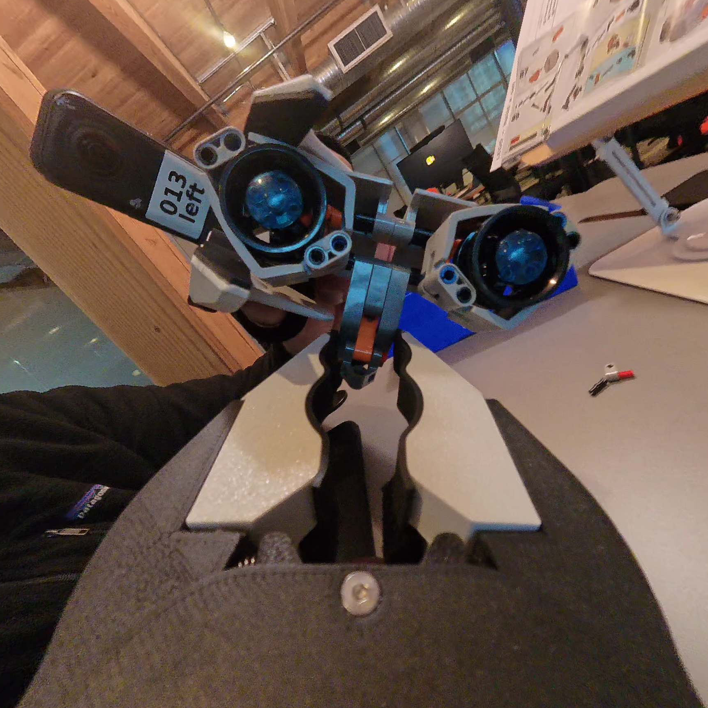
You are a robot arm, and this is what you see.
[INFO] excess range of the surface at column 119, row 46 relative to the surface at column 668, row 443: 2.868 metres.
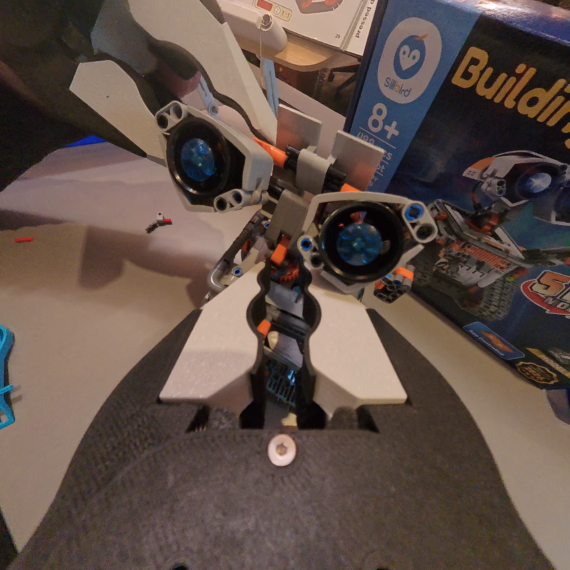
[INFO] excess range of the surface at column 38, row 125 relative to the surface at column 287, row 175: 0.061 metres.
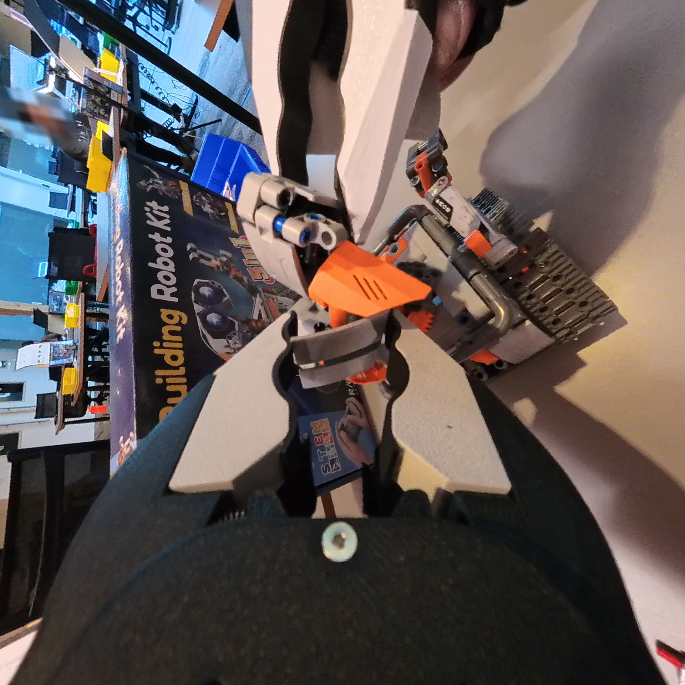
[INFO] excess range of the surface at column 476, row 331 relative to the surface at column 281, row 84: 0.037 metres.
